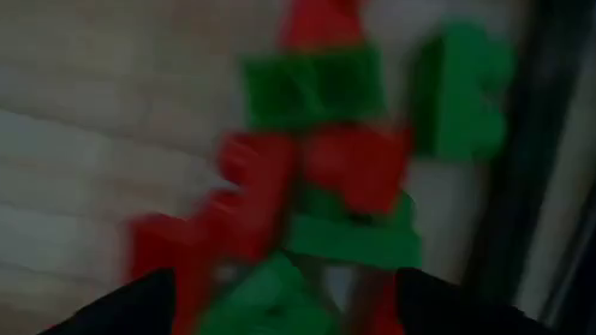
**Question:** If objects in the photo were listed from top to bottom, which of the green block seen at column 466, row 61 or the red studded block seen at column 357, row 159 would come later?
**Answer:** the red studded block

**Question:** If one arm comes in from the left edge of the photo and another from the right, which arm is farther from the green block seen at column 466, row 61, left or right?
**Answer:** left

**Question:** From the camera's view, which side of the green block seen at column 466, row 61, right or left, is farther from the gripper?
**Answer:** right

